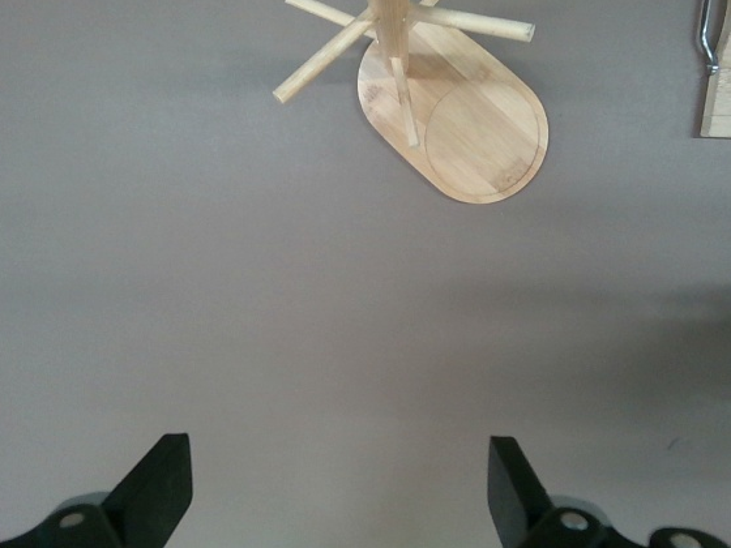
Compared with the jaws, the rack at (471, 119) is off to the right.
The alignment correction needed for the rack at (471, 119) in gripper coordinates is 4.5 inches right and 7.6 inches up.
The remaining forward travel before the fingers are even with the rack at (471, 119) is 15.1 inches.
